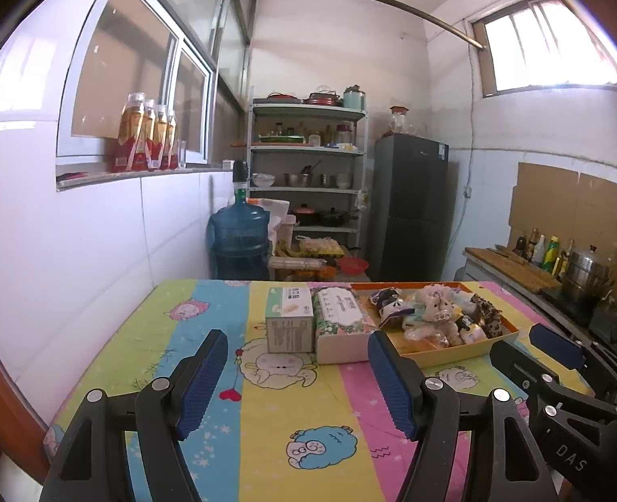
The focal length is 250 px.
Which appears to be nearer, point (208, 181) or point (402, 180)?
point (208, 181)

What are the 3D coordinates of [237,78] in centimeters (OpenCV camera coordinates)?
(-65.6, -167.0, 189.4)

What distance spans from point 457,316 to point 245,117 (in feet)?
7.95

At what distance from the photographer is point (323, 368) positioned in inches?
12.30

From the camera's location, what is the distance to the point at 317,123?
2197 mm

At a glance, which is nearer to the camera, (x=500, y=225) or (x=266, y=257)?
(x=266, y=257)

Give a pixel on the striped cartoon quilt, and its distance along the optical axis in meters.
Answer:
(280, 427), 0.218 meters

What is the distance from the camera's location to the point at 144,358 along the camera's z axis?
0.938 feet

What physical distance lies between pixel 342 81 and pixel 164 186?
90.27 inches

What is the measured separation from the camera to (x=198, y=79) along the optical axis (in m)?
0.94

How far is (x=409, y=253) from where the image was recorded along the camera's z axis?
6.975ft

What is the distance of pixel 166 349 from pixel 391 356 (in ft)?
1.16

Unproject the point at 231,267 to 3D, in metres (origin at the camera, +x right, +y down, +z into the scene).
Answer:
(-0.354, 0.074, 1.103)

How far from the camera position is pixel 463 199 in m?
1.93

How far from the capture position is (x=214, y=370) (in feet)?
0.30

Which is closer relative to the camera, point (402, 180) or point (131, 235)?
point (131, 235)

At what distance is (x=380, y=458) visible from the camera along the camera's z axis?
178mm

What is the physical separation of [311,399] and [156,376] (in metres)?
0.21
